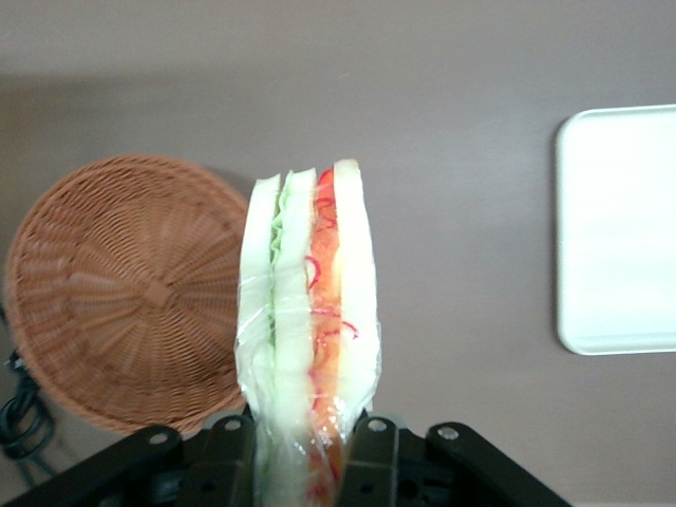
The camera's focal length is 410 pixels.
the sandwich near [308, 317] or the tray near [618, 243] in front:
the sandwich
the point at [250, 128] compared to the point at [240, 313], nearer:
the point at [240, 313]
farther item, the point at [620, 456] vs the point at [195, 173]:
the point at [620, 456]
